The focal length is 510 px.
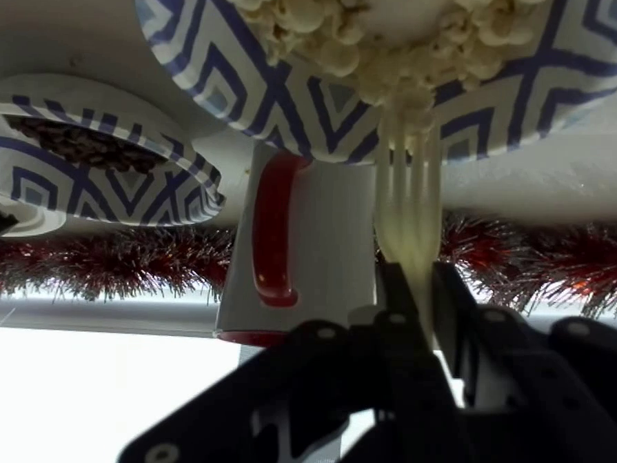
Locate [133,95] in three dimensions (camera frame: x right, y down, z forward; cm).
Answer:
(-8.4, -6.6, 24.8)

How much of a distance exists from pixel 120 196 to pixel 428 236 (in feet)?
0.76

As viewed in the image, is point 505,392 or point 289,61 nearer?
point 505,392

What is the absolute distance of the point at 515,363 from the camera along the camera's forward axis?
0.10 m

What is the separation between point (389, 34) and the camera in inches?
7.12

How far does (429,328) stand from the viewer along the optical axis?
0.15m

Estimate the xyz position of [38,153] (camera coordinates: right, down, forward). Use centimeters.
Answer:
(-16.2, -4.7, 31.1)

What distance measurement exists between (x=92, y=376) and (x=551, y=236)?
54.3cm

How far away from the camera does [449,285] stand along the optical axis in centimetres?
14.5

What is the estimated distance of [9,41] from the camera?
0.738 ft

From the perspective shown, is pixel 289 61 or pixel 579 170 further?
pixel 579 170

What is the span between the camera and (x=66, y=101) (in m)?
0.21

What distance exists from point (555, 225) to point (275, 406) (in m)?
0.33

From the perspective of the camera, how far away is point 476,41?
17.6 centimetres

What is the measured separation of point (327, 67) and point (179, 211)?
16.7 centimetres

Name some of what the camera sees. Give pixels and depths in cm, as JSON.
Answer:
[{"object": "blue-and-white patterned bowl", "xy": [332, 111], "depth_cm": 21.0}, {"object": "white fork", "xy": [409, 222], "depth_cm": 17.2}]

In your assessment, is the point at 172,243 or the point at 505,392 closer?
the point at 505,392

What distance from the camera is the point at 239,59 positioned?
0.18 meters
